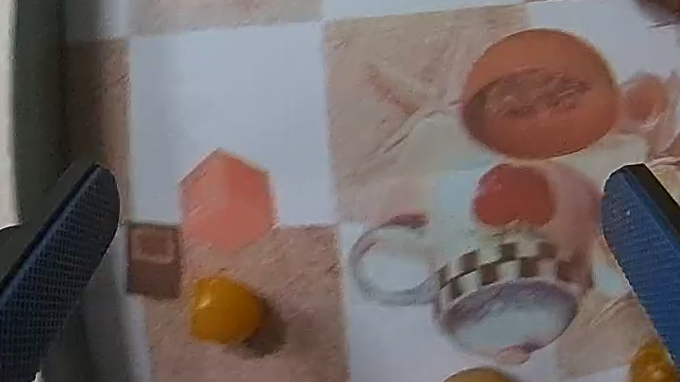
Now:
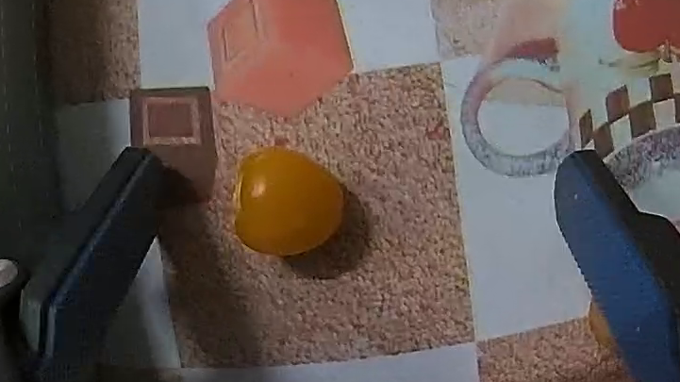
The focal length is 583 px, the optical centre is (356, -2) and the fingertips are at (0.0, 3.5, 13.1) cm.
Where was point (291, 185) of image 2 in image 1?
[228, 297]
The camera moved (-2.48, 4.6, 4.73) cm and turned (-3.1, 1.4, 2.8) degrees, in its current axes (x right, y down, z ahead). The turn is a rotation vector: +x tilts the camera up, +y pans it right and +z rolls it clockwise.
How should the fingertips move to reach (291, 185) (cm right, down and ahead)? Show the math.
In image 1: (228, 297)
Lens distortion: too large to triangulate
Estimated depth ≈ 10.3 cm
Right of the camera = (x − centre x) × depth / focal length = (291 − 356) × 10.3 / 583 = -1.1 cm
Down from the camera = (y − centre y) × depth / focal length = (185 − (-2)) × 10.3 / 583 = 3.3 cm
From the fingertips = (right, down, depth) − fingertips = (-1.1, 3.3, 10.3) − (0.0, 3.5, 13.1) = (-1.1, -0.2, -2.8) cm
Between the fingers? maybe
